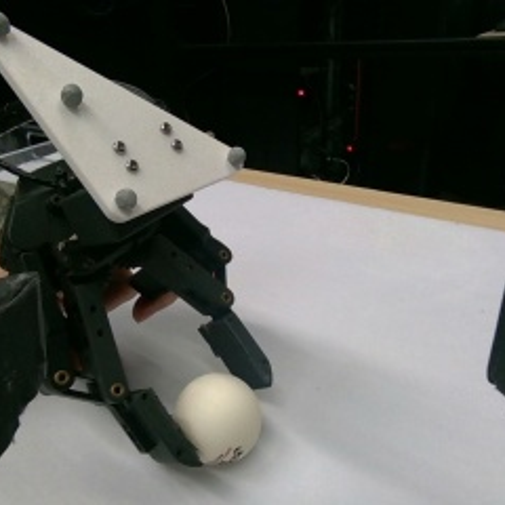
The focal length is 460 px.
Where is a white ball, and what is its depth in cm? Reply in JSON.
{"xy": [215, 409], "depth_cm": 19.7}
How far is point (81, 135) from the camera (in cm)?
14.4
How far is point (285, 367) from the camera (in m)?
0.268
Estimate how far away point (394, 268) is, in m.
0.351
